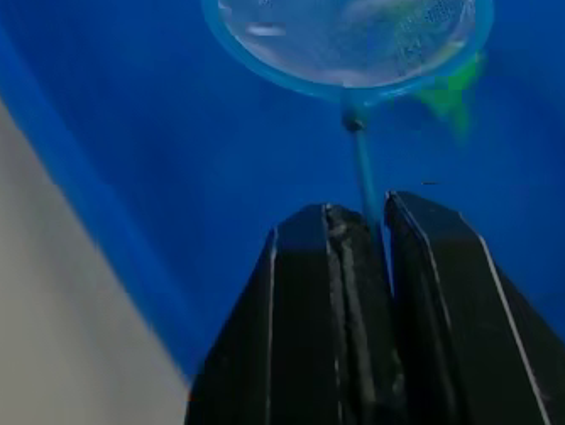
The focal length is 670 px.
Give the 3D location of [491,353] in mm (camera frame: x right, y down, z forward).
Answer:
(19, 13, 61)

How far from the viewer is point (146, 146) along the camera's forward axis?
8.98 inches

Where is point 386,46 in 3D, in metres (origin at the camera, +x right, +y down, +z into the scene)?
(0.027, -0.043, 0.169)

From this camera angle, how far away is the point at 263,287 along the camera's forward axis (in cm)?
7.1

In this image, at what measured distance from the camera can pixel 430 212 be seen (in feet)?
0.27

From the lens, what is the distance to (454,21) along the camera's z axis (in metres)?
0.17

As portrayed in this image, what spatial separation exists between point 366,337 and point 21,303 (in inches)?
6.78

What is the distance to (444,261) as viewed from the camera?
0.07m

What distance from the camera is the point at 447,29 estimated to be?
166 mm

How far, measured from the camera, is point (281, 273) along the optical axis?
0.234ft

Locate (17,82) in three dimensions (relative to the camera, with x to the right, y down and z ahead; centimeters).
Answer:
(-7.1, -3.5, 17.9)

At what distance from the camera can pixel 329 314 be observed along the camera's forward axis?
2.59 inches

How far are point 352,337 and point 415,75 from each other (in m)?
0.11

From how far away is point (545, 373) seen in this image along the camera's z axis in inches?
2.41
